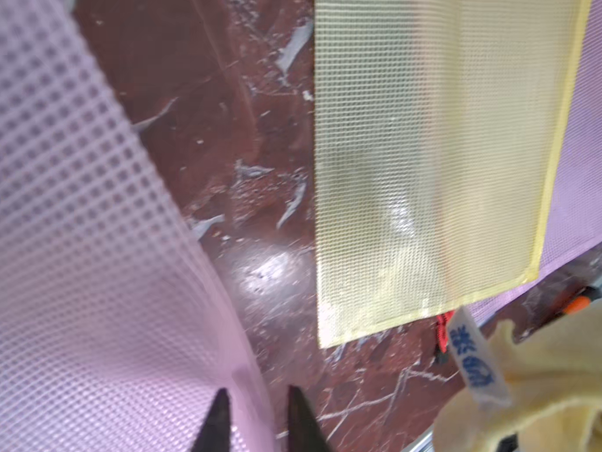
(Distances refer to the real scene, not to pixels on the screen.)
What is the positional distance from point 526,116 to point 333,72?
178mm

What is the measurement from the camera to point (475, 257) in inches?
11.16

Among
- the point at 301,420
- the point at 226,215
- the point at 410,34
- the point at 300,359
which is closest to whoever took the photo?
the point at 301,420

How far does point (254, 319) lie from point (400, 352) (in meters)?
0.15

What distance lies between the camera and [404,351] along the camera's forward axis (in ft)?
0.92

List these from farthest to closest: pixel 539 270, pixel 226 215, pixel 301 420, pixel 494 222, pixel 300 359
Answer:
1. pixel 539 270
2. pixel 494 222
3. pixel 300 359
4. pixel 226 215
5. pixel 301 420

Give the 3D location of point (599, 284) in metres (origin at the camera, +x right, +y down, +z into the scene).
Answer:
(0.356, 0.067, 0.413)

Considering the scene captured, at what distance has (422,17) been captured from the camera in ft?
0.65

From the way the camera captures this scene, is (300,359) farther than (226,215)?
Yes

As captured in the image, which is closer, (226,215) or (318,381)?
(226,215)

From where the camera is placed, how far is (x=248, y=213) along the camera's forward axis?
0.18 m

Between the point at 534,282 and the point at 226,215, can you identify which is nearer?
the point at 226,215

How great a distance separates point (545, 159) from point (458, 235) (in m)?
0.10

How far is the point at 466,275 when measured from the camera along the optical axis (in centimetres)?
28.5

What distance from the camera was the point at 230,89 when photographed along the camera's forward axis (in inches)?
6.21

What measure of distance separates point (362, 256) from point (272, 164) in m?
0.10

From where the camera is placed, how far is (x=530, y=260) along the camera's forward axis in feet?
1.06

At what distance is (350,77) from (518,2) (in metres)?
0.14

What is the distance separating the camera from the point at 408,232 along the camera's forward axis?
9.45 inches

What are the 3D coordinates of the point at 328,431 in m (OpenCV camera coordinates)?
(0.022, 0.169, 0.261)

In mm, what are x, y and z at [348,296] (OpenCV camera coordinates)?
(34, 51, 232)

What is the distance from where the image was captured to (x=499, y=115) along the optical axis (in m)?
0.25

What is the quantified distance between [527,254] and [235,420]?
11.97 inches
